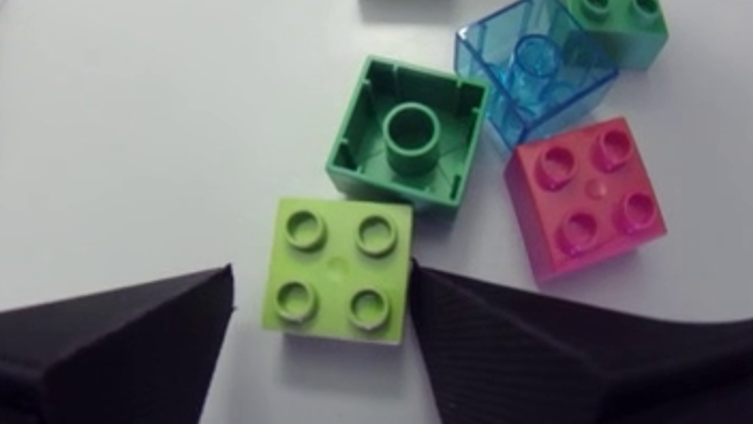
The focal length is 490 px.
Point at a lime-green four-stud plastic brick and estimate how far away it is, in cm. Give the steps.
Pixel: (341, 260)
Edge pixels: (331, 339), (344, 199)
Size in pixels = sqrt((344 - 331)**2 + (339 - 199)**2) = 141 px
True size ~ 3.1 cm
Distance from the camera = focal length * true size / size in pixels = 490 * 3.1 / 141 = 10.8 cm
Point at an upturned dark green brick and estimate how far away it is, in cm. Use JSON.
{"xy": [409, 131], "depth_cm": 11.9}
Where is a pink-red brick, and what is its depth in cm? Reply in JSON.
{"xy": [591, 198], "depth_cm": 9.9}
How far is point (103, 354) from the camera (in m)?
0.051
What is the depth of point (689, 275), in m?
0.102
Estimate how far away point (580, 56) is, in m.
0.114
